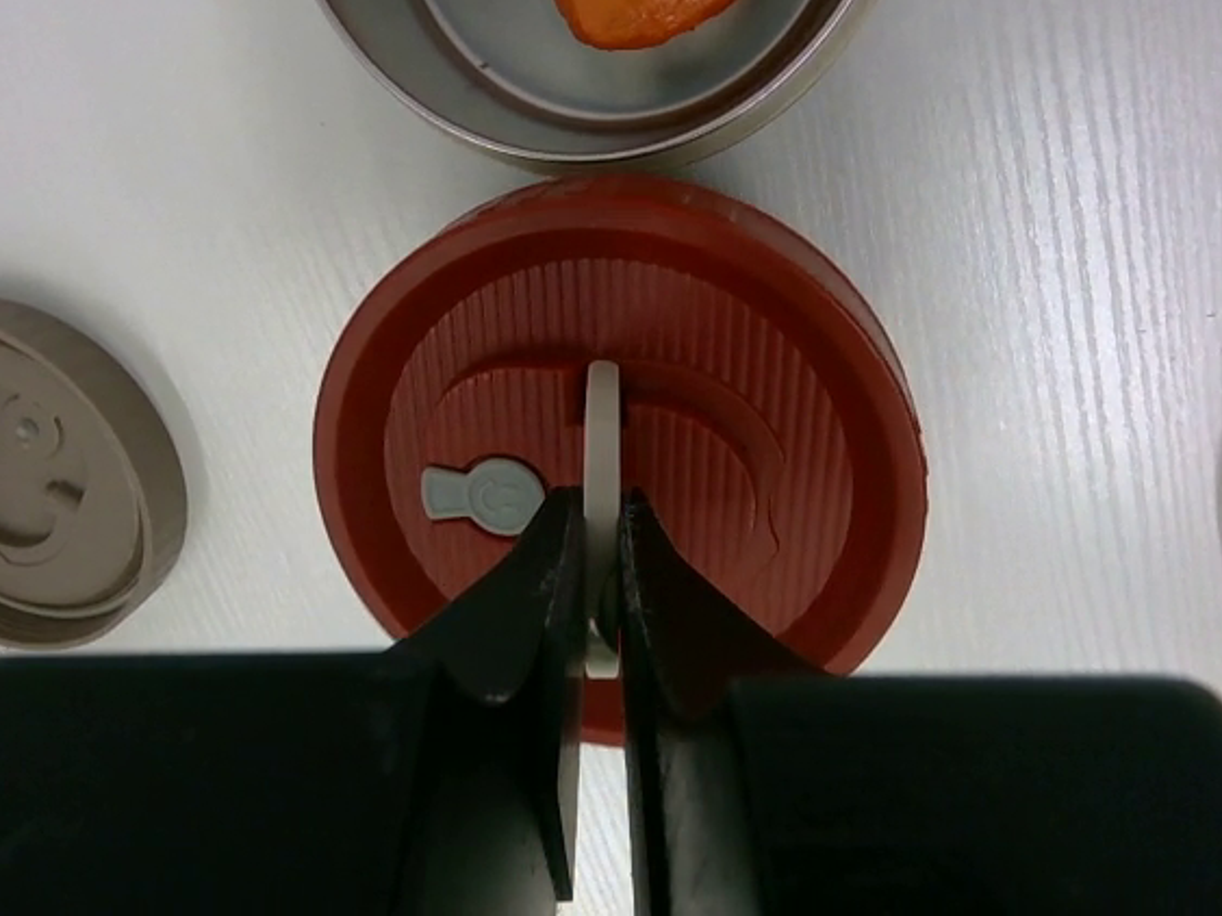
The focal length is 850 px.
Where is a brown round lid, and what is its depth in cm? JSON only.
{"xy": [771, 450], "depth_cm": 14.5}
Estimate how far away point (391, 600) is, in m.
0.169
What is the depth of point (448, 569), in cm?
16.8
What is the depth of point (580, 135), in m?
0.193
